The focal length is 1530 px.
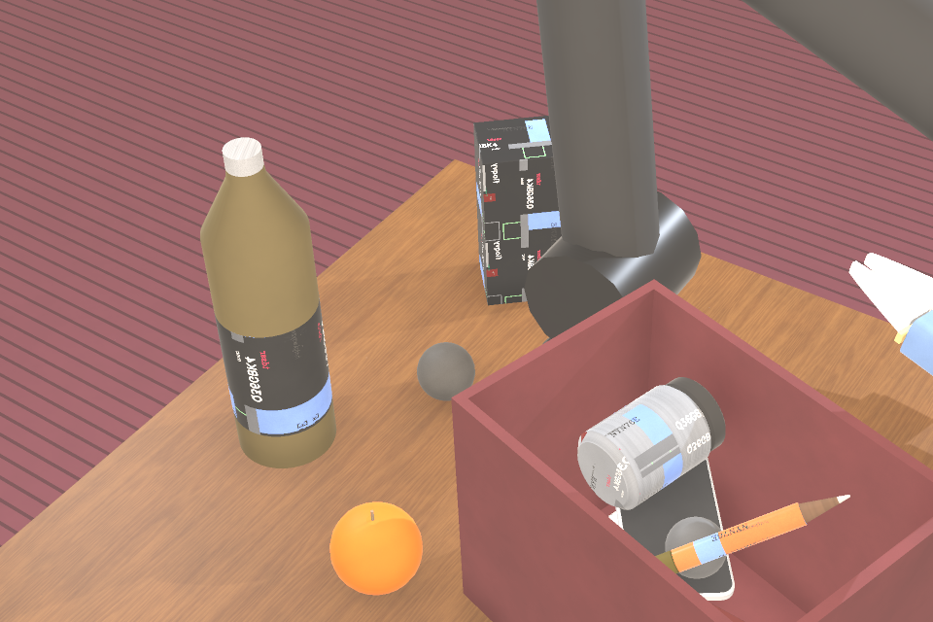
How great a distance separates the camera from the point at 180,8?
143.78 inches

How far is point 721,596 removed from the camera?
1.066m

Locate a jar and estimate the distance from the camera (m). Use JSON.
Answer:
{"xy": [650, 442], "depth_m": 1.087}

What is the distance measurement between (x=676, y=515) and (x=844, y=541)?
125 mm

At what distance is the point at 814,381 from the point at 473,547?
405 mm

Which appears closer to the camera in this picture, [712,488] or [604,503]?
[712,488]

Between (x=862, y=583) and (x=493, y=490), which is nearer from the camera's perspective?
(x=862, y=583)

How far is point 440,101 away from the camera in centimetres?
330.5

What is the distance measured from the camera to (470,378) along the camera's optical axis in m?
1.382

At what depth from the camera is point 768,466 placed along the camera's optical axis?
1.157 meters

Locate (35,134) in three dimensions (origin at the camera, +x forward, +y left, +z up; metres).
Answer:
(3.267, 0.920, 0.376)

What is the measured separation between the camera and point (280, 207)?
3.934ft

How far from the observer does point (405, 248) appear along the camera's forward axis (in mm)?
1576

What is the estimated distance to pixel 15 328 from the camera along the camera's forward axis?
9.158 ft

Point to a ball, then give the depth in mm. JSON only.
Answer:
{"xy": [445, 370], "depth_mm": 1368}

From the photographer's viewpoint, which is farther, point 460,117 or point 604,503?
point 460,117

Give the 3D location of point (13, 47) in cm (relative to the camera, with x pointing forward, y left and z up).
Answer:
(354.5, 105.0, 61.1)

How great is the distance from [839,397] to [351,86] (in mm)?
2138

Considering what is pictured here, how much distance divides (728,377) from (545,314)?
206 millimetres
